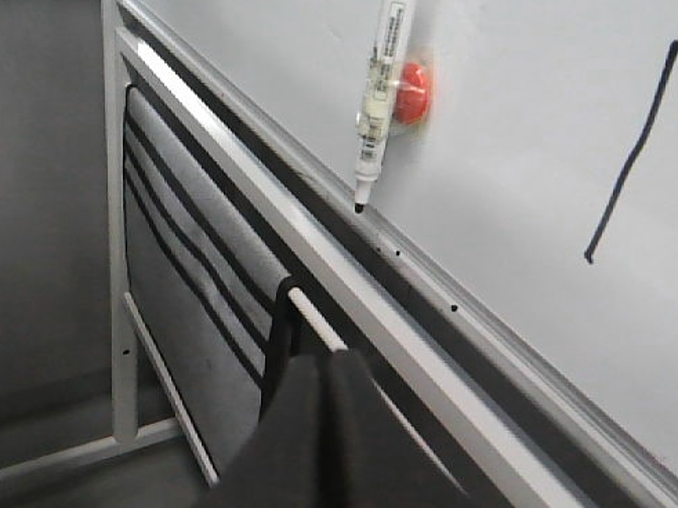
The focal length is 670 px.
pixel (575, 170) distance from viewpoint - 248 mm
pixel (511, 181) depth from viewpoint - 276 mm
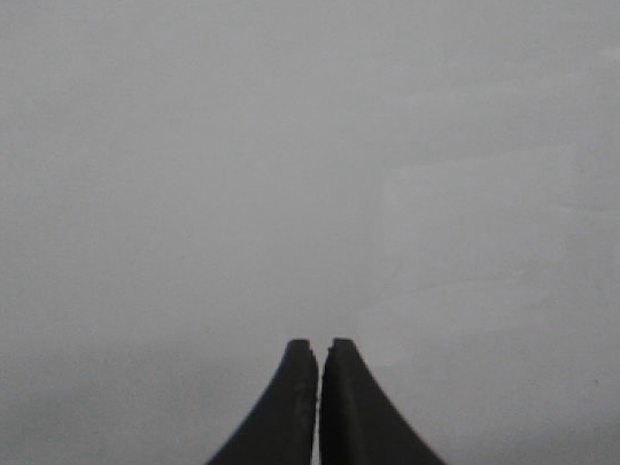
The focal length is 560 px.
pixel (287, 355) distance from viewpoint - 102 mm
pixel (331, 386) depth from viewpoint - 96 mm
